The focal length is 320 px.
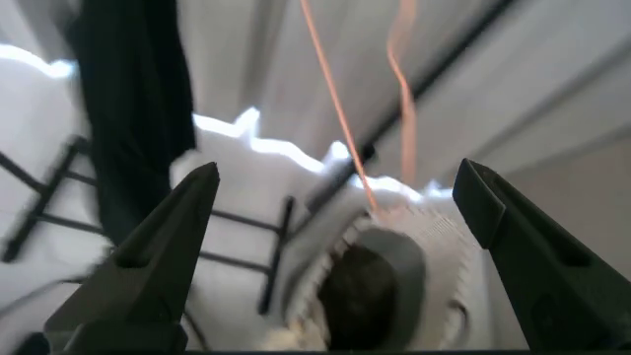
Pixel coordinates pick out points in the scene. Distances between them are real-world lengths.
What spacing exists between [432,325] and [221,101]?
36.43 inches

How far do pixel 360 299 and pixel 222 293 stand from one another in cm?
45.7

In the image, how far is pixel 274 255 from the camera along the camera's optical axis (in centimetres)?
103.4

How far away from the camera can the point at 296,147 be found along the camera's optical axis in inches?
47.47

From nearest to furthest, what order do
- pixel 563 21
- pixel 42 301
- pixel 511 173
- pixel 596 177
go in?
pixel 563 21 → pixel 42 301 → pixel 596 177 → pixel 511 173

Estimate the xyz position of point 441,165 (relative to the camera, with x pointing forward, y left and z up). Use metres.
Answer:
(1.167, -0.473, 0.043)

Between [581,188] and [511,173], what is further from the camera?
[511,173]

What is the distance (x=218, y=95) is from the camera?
1.074m

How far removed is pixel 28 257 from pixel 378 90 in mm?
1062

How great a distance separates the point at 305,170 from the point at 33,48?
951 mm

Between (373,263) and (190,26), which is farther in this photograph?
(373,263)

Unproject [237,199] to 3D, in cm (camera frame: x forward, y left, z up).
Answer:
(109.5, 25.8, -7.8)

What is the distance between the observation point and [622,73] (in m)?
0.755

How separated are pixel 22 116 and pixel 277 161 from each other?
811 millimetres

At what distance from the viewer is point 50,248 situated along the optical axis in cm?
88.1

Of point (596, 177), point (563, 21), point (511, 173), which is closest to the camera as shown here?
point (563, 21)

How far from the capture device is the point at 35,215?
0.879 m

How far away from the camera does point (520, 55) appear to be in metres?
0.723

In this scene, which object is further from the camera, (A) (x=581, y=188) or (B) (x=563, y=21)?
(A) (x=581, y=188)

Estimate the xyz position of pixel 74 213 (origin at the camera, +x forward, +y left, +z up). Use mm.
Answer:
(933, 703, -109)

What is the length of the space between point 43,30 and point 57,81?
0.173m

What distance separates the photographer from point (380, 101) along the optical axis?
920 millimetres

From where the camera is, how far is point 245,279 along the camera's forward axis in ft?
3.311
